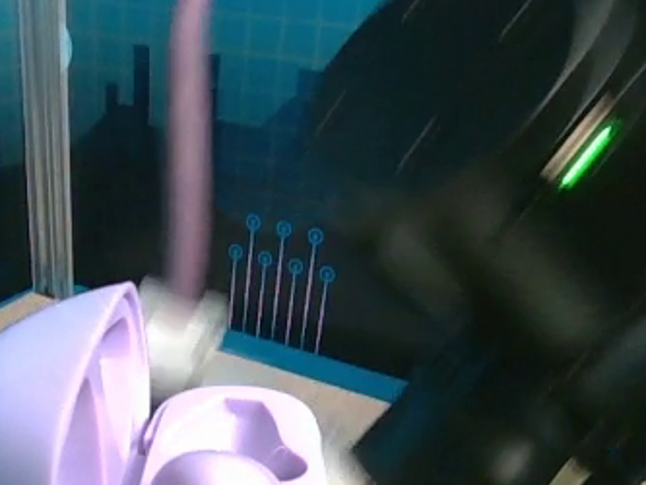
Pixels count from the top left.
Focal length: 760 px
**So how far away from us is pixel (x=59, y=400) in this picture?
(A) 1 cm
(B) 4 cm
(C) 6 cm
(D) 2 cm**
(C)

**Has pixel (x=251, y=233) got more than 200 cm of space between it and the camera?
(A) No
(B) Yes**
(A)

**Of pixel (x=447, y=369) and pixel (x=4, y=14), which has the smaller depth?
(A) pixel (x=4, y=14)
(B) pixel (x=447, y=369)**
(B)

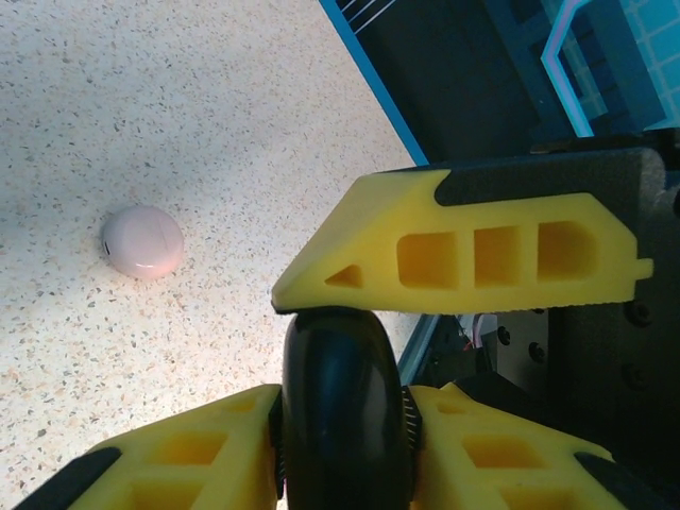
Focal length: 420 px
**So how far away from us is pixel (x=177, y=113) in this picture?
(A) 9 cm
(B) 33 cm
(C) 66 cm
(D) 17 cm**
(B)

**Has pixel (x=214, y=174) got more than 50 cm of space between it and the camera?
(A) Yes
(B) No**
(B)

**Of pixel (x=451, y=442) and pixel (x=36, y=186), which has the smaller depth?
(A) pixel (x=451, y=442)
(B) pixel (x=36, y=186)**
(A)

